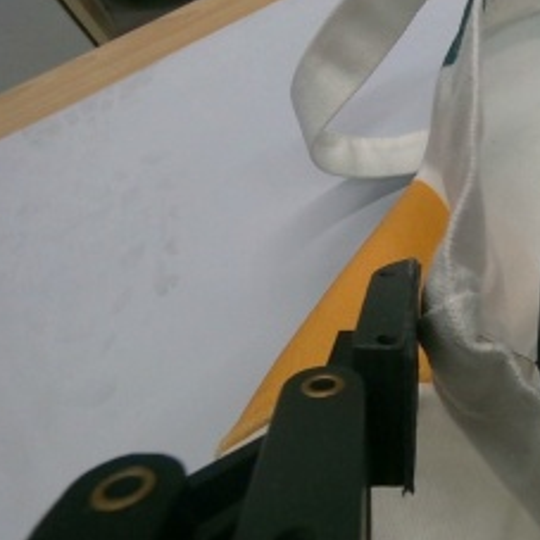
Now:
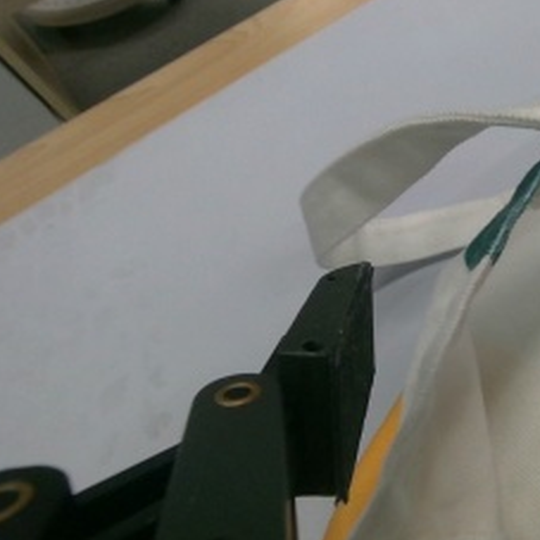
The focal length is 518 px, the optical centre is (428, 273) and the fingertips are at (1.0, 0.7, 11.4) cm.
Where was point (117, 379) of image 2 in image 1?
[136, 246]
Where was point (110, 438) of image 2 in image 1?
[124, 293]
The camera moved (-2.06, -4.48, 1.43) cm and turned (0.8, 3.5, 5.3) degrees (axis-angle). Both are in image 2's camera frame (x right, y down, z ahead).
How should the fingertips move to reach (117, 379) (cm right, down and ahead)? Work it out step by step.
Same point in image 1: (136, 246)
Lens distortion: small
Corrected for the turn = (136, 246) rotated by (-0.8, -3.5, -5.3) degrees = (92, 282)
Parallax in y = 282 - 379 = -97 px
Pixels from centre = 282 - 273 = 9 px
Depth = (focal length × move down - pixels from centre × move ahead) / parallax = (518 × (-4.48) - 9 × 1.43) / (-97) = (-2320.64 - 12.87) / (-97) = -2333.51 / (-97) = 24.1 cm
Right of the camera ≈ -14.7 cm
Down from the camera ≈ 5.0 cm
Offset = (right, down, depth) - fingertips = (-14.7, 5.0, 24.1) - (1.0, 0.7, 11.4) = (-15.7, 4.3, 12.7) cm
Between the fingers? no
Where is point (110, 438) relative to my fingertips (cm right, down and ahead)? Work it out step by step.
Same point in image 1: (124, 293)
Lens distortion: small
Corrected for the turn = (124, 293) rotated by (-0.8, -3.5, -5.3) degrees = (83, 332)
Parallax in y = 332 - 438 = -106 px
Pixels from centre = 332 - 273 = 59 px
Depth = (focal length × move down - pixels from centre × move ahead) / parallax = (518 × (-4.48) - 59 × 1.43) / (-106) = (-2320.64 - 84.37) / (-106) = -2405.01 / (-106) = 22.7 cm
Right of the camera ≈ -14.1 cm
Down from the camera ≈ 7.3 cm
Offset = (right, down, depth) - fingertips = (-14.1, 7.3, 22.7) - (1.0, 0.7, 11.4) = (-15.1, 6.6, 11.3) cm
Between the fingers? no
